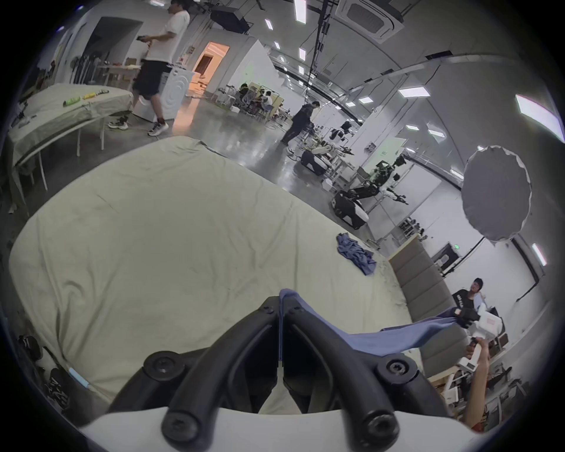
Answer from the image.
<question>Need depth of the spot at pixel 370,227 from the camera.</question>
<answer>129.7 in</answer>
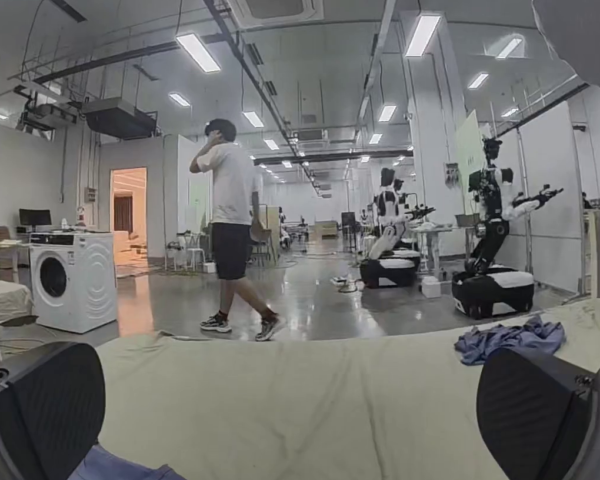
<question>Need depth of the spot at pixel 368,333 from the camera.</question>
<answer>101.4 in</answer>
